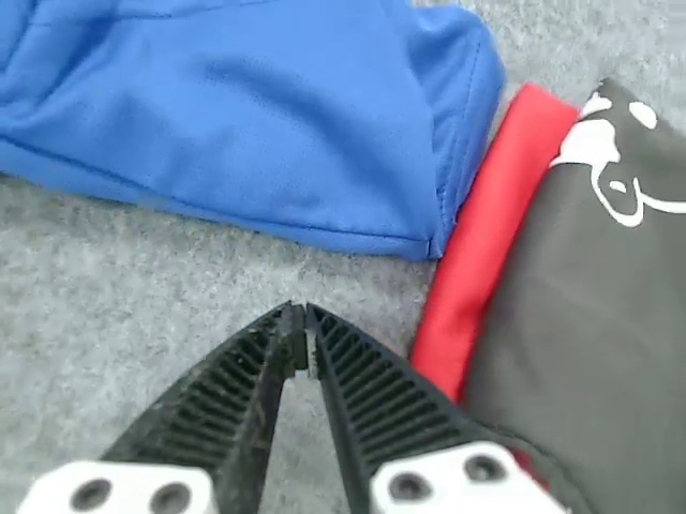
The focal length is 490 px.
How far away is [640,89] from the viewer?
253 millimetres

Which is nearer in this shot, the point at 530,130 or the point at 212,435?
the point at 212,435

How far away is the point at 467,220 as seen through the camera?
0.616 ft

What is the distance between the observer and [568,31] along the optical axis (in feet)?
0.775

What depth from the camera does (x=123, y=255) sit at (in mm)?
152

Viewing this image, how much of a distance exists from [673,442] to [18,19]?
0.792 ft

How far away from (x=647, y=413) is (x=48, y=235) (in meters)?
0.197

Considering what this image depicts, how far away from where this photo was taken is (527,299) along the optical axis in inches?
6.22

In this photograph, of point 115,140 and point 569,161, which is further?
point 569,161

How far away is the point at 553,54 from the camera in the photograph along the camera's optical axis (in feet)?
0.757

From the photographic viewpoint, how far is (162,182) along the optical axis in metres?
0.145

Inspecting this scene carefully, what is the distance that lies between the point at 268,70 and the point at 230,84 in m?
0.012

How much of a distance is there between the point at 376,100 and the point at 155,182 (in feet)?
0.239

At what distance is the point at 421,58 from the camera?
0.180 metres

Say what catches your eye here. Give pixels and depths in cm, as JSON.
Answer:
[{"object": "dark grey shirt", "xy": [590, 301], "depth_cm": 16.2}, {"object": "red shirt", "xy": [482, 237], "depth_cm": 18.3}]

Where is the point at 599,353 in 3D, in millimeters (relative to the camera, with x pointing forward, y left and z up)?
(156, -84, -33)

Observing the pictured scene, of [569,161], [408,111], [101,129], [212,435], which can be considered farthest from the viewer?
[569,161]

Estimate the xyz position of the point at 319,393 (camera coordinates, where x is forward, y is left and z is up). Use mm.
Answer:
(171, 6, -50)
